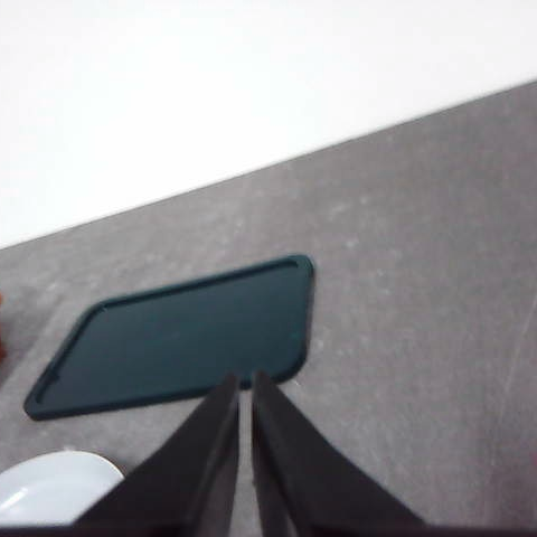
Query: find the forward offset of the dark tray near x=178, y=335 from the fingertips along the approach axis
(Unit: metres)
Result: The dark tray near x=178, y=335: 0.307 metres.
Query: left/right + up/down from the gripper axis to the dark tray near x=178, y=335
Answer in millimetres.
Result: Move the gripper 60 millimetres to the left and 155 millimetres down.
